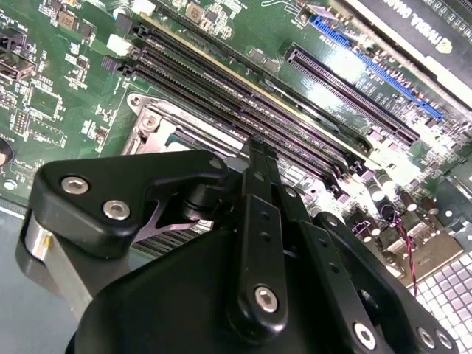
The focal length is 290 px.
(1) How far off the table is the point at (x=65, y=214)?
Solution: 10.6 centimetres
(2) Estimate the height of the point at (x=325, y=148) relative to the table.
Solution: 0.0 centimetres
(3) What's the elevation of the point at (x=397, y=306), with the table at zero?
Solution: 10.8 centimetres
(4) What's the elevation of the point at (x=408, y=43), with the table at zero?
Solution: 6.8 centimetres
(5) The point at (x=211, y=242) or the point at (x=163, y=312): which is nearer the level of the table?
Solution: The point at (x=211, y=242)
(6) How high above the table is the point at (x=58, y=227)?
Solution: 10.6 centimetres
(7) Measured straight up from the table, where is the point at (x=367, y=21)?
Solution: 6.6 centimetres
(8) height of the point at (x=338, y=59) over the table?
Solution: 0.0 centimetres
